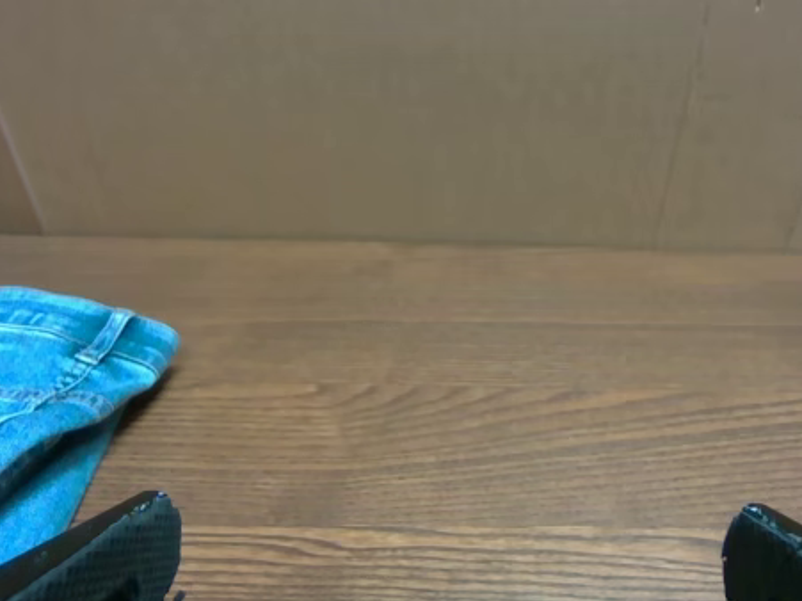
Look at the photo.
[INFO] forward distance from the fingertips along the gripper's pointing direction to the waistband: 25.8 cm
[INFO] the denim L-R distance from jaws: 25.8 cm to the left
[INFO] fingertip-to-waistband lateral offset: 24.9 cm to the left
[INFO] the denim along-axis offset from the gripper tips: 22.1 cm
